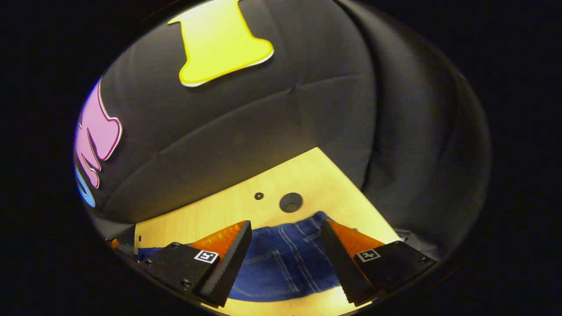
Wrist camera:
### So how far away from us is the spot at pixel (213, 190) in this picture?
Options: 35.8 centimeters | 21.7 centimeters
35.8 centimeters

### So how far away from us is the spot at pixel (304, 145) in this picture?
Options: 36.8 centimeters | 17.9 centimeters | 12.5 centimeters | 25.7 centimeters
36.8 centimeters

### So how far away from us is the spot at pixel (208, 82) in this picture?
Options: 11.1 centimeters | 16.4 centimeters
16.4 centimeters

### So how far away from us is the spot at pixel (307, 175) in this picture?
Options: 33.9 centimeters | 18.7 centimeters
33.9 centimeters

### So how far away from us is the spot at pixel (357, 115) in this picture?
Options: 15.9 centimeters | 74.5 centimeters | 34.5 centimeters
34.5 centimeters

